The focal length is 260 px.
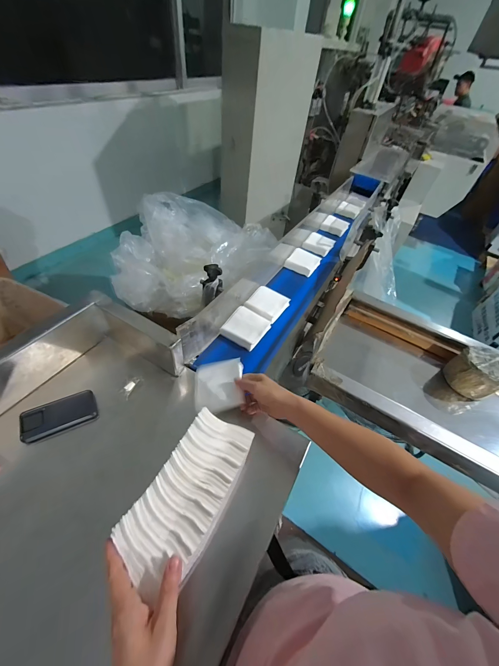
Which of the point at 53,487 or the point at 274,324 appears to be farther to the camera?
the point at 274,324

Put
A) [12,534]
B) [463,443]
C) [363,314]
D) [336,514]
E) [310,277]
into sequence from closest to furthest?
[12,534], [463,443], [363,314], [310,277], [336,514]

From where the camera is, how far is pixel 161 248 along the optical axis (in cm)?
116.8

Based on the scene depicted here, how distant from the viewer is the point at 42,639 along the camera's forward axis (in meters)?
0.320

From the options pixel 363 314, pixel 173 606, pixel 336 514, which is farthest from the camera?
pixel 336 514

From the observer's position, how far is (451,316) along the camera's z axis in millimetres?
2294

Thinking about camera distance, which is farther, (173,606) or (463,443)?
(463,443)

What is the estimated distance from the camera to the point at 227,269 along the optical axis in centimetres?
99.7

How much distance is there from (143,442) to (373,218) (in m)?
1.165

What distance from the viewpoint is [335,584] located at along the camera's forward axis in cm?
34.7

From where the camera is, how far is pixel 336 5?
1.684m

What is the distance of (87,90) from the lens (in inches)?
72.06

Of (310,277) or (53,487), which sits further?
(310,277)

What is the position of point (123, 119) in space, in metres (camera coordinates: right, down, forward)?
(-1.028, -1.738, 2.111)

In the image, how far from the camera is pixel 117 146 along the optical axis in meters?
2.169

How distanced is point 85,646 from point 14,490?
8.71 inches

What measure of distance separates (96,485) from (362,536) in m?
1.219

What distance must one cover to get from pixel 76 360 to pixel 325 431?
50.9 centimetres

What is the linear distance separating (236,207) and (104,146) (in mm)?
1362

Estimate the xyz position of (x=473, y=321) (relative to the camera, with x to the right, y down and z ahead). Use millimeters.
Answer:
(1874, -93, 2161)

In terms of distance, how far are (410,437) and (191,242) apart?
47.05 inches

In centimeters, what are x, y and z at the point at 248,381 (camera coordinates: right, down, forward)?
(-0.2, 8.8, 46.7)

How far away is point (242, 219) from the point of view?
1.691m
